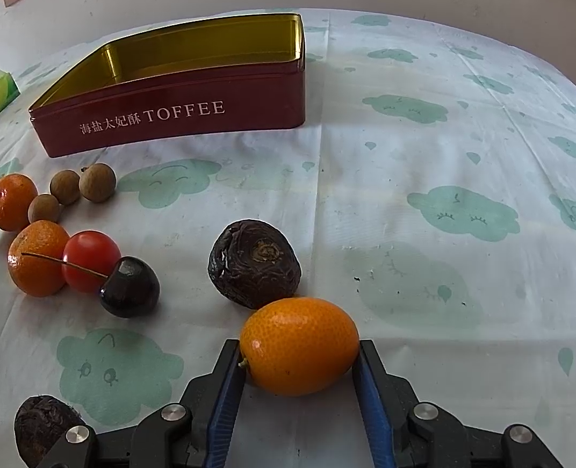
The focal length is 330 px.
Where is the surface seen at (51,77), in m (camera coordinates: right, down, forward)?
(-0.418, -0.290, 0.428)

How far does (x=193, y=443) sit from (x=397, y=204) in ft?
0.507

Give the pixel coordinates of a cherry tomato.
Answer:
[91,260]

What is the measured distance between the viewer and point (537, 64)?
41.2 cm

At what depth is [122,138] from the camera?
0.229m

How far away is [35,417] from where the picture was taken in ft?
0.257

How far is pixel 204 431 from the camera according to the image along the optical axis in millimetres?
64

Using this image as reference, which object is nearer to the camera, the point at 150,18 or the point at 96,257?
the point at 96,257

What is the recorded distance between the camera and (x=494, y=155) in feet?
0.692

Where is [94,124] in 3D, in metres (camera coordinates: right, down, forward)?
(-0.150, -0.088, 0.217)

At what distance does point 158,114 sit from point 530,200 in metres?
0.266

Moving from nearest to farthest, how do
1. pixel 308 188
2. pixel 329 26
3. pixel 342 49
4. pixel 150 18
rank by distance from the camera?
pixel 308 188
pixel 342 49
pixel 329 26
pixel 150 18

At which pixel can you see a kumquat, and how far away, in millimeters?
[300,346], 95 millimeters

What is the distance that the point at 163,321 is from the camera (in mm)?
136

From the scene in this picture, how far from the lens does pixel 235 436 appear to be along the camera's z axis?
0.339 feet

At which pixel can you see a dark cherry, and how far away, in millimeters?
(130, 286), 127 millimeters

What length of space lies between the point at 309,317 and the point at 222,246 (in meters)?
0.047

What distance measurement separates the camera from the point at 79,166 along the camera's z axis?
0.220 meters

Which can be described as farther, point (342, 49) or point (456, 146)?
point (342, 49)

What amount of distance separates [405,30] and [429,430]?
53.2 centimetres
